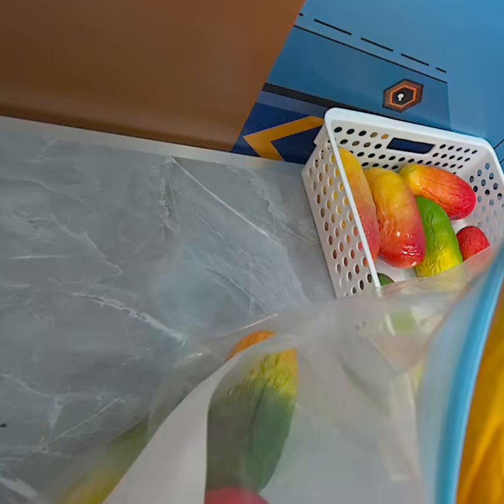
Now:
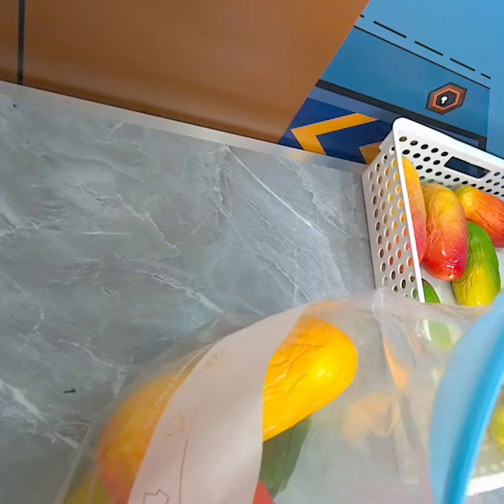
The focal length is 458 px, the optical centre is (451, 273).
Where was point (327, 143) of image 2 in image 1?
[284, 148]
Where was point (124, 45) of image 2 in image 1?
[50, 58]
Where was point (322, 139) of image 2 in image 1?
[277, 144]
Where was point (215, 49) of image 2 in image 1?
[148, 57]
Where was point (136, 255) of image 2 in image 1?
[73, 277]
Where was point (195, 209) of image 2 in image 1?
[138, 225]
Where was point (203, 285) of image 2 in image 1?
[148, 304]
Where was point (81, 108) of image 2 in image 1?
[9, 127]
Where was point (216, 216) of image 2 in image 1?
[162, 232]
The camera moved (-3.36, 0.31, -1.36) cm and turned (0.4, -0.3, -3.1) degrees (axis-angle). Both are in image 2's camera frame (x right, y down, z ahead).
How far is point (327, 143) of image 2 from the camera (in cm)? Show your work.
In image 1: (284, 148)
Lens distortion: small, but non-square pixels can throw off triangulation
Depth: about 51.6 cm
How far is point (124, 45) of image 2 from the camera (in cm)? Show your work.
In image 1: (50, 58)
Lens distortion: small, but non-square pixels can throw off triangulation
Depth: about 34.9 cm
